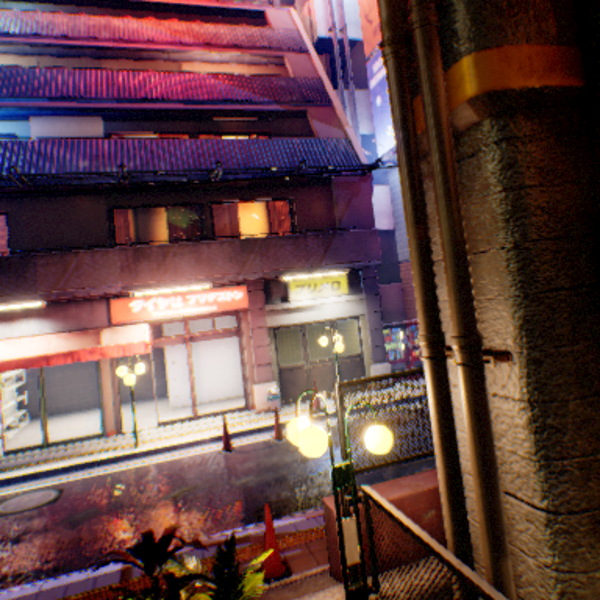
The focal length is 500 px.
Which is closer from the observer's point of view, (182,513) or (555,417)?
(555,417)

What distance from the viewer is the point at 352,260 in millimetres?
16127

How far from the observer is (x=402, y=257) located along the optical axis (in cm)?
2260

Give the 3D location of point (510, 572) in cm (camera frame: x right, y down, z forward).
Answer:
(158, 201, 382)

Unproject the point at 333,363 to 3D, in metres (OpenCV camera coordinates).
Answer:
(1.19, 2.06, 17.07)

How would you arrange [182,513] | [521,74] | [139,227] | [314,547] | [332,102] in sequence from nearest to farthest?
[521,74] → [314,547] → [182,513] → [139,227] → [332,102]

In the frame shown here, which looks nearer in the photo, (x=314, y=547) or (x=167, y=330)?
(x=314, y=547)

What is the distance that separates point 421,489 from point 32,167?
13.4m

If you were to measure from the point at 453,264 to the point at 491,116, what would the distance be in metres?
1.19

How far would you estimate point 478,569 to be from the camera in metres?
4.67

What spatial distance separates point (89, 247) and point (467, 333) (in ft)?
41.6

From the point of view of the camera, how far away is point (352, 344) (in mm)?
18822

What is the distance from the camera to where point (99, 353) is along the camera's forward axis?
14.5m

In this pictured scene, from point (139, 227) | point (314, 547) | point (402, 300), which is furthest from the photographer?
point (402, 300)

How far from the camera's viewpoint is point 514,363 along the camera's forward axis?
3780 mm

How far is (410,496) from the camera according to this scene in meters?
5.98

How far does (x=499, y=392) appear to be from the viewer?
4.01 metres

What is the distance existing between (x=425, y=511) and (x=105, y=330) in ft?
38.1

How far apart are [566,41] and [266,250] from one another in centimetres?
1218

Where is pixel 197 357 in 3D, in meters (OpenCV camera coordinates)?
(-3.72, 2.02, 19.10)

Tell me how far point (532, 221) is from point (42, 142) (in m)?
15.0

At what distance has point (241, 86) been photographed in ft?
59.2

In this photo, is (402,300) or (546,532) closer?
(546,532)
